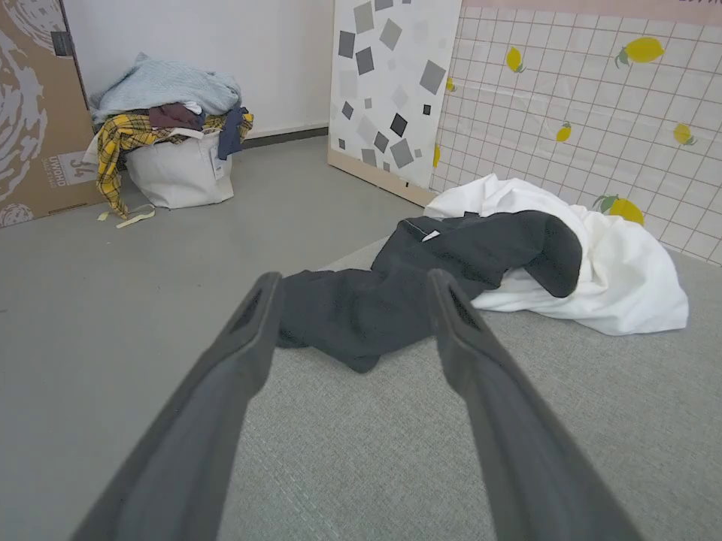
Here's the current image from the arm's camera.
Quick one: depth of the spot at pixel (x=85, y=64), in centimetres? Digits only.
122.8
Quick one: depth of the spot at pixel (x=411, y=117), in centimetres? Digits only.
128.2
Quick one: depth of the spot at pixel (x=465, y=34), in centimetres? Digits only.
105.0
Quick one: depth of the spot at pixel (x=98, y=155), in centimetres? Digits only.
111.4
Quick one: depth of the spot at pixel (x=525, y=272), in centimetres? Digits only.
32.1
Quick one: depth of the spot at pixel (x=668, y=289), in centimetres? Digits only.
31.0
